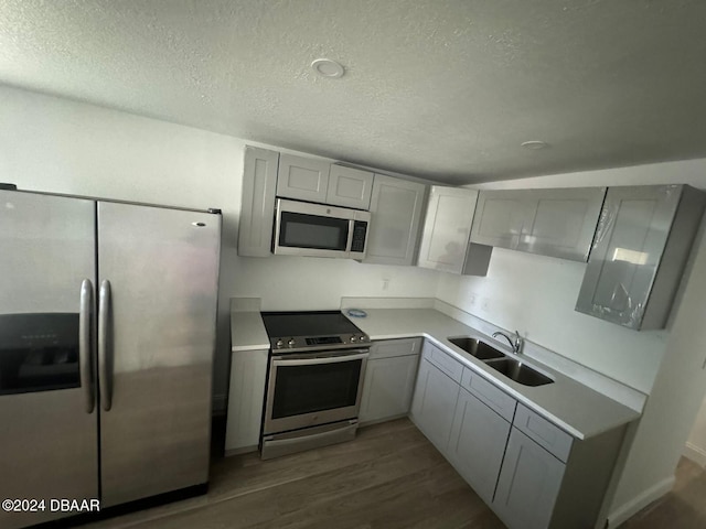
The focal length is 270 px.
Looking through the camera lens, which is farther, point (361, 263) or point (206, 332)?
point (361, 263)

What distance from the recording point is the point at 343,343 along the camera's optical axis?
83.8 inches

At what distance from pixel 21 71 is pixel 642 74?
2608mm

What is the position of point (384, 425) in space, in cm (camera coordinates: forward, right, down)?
(255, 30, 152)

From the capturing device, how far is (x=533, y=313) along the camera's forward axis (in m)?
2.24

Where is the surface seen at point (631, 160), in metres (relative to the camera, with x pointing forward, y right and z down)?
(1.62, 1.66, -0.62)

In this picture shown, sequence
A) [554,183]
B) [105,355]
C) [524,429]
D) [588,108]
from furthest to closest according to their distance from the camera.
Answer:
[554,183] > [524,429] > [105,355] > [588,108]

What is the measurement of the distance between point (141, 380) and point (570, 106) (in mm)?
2411

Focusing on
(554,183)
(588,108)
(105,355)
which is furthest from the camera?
(554,183)

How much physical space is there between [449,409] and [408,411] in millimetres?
592

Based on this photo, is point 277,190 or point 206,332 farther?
point 277,190

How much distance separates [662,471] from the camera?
204 cm

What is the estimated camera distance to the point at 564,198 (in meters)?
1.73

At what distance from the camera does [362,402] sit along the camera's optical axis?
2.39 m

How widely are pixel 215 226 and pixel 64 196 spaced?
0.62 m

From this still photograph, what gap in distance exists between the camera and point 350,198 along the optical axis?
2.26 meters

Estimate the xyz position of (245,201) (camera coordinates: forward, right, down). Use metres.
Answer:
(1.98, -0.78, -0.46)

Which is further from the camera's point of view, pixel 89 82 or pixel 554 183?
pixel 554 183

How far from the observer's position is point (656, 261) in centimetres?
135

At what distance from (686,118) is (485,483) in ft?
7.49

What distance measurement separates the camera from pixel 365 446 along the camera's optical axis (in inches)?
90.2

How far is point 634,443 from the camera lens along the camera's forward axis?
1.68 m

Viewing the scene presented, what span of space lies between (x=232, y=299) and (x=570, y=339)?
2684 millimetres
